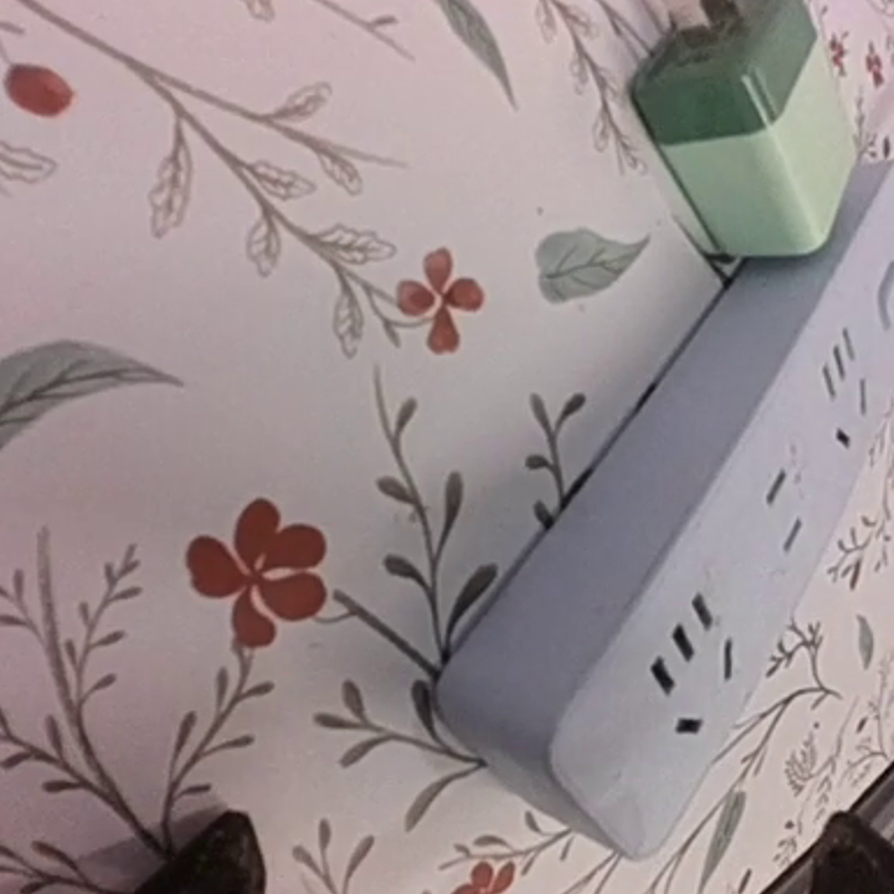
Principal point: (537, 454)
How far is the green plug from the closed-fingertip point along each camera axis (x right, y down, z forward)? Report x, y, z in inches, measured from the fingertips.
[1.4, -4.5, 1.4]
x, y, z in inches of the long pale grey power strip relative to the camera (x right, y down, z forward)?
[0.4, 1.2, 4.1]
